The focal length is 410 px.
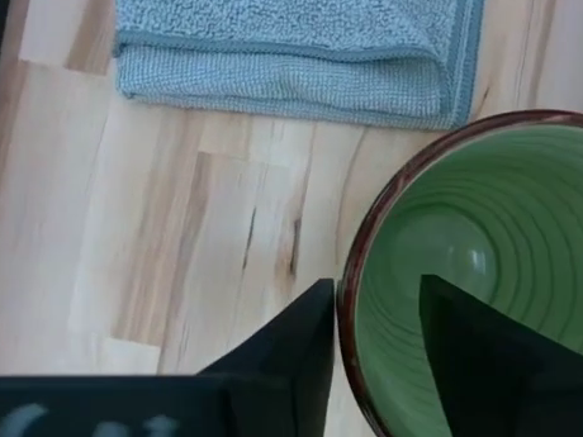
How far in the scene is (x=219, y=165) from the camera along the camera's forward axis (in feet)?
0.63

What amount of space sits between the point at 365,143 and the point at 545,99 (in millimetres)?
88

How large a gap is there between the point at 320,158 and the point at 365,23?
0.06 metres

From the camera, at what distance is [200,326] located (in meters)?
0.19

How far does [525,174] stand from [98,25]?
19.3 cm

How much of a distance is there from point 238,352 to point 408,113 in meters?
0.14

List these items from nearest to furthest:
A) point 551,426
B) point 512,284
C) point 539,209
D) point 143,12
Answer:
point 551,426, point 539,209, point 512,284, point 143,12

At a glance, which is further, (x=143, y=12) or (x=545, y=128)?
(x=143, y=12)

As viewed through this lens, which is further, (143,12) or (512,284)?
(143,12)

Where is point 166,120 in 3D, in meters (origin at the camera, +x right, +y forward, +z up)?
(-0.056, 0.195, 0.045)

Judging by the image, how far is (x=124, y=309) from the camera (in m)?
0.20

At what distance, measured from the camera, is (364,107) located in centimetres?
17.4

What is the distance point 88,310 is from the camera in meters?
0.20

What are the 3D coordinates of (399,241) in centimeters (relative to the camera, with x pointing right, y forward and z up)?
(4.5, 16.5, -0.9)

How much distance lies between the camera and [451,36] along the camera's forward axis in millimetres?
168

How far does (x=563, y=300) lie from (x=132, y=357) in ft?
0.59

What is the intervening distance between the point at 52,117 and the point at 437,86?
17.3 centimetres

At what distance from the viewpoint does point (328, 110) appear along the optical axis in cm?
18.4

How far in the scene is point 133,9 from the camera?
17.5 centimetres

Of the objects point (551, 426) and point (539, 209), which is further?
point (539, 209)

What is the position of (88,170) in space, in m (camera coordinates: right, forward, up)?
(-0.092, 0.198, 0.022)

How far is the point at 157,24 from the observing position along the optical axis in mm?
174

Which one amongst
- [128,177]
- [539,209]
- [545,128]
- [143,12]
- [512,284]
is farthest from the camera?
[128,177]
